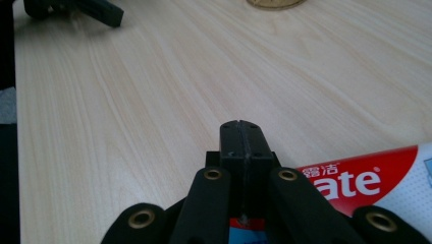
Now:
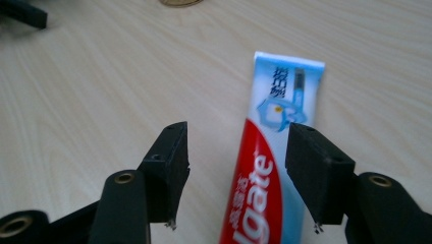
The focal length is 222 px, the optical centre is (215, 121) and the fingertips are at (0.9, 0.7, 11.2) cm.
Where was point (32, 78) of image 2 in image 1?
[102, 84]
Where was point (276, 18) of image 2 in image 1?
[415, 33]
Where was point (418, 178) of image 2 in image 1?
out of view
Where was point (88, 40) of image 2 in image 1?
[163, 44]
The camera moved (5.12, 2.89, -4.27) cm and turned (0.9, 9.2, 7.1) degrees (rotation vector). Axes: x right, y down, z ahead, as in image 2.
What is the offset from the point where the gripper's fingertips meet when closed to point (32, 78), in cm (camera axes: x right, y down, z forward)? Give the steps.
Match in image 1: (102, 84)
Lens distortion: small
Without the rotation = (102, 84) rotated by (-0.9, -9.2, -7.1) degrees = (49, 102)
Disparity in y = 102 - 78 = 24 px
Pixels from centre = 102 - 121 = -19 px
Depth = (focal length * move down - pixels from centre * move ahead) / disparity = (222 * 2.89 - (-19) * (-4.27)) / 24 = (641.58 - 81.13) / 24 = 560.45 / 24 = 23.4 cm
Right of the camera ~ -19.5 cm
Down from the camera ~ -4.6 cm
Offset = (right, down, depth) - fingertips = (-19.5, -4.6, 23.4) - (0.9, 0.7, 11.2) = (-20.4, -5.3, 12.2) cm
Between the fingers? no
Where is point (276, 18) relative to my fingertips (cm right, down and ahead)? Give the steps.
Match in image 1: (415, 33)
Lens distortion: small
Without the rotation = (415, 33) rotated by (-0.9, -9.2, -7.1) degrees = (347, 27)
Disparity in x = 347 - 276 = 71 px
Pixels from centre = 347 - 215 = 132 px
Depth = (focal length * move right - pixels from centre * move ahead) / disparity = (222 * 5.12 - 132 * (-4.27)) / 71 = (1136.64 - (-563.64)) / 71 = 1700.28 / 71 = 23.9 cm
Right of the camera = (x - centre x) * depth / focal length = (276 - 215) * 23.9 / 222 = 6.6 cm
Down from the camera = (y - centre y) * depth / focal length = (18 - 121) * 23.9 / 222 = -11.1 cm
Offset = (right, down, depth) - fingertips = (6.6, -11.1, 23.9) - (0.9, 0.7, 11.2) = (5.7, -11.8, 12.7) cm
Between the fingers? no
